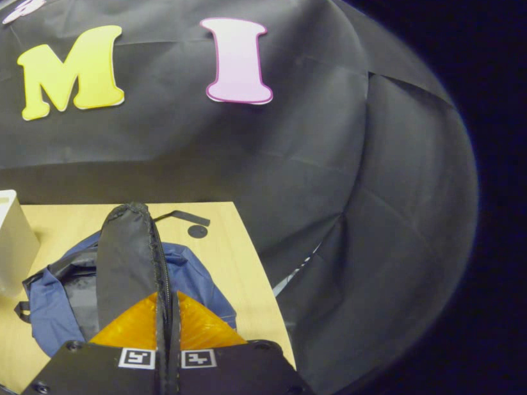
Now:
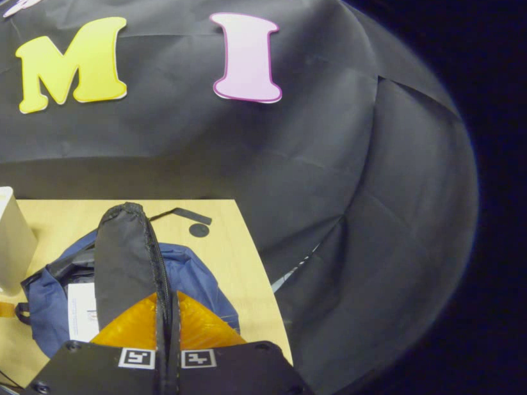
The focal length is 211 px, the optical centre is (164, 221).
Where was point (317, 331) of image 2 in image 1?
[321, 331]
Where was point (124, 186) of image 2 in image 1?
[123, 190]
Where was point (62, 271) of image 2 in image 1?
[62, 270]
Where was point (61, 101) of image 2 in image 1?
[62, 108]
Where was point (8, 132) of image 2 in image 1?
[11, 139]
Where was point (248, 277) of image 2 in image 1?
[247, 277]
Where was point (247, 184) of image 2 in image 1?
[244, 185]
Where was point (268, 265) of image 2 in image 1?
[268, 265]
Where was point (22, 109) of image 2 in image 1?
[25, 116]
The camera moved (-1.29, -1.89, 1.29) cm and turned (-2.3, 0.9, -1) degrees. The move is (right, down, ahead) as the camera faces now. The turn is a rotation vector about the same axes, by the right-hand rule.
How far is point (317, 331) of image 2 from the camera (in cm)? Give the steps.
In image 1: (321, 331)
Lens distortion: too large to triangulate
Estimated depth ≈ 64.0 cm
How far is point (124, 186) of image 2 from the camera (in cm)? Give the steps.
In image 1: (123, 190)
Lens distortion: too large to triangulate
Estimated depth ≈ 68.2 cm
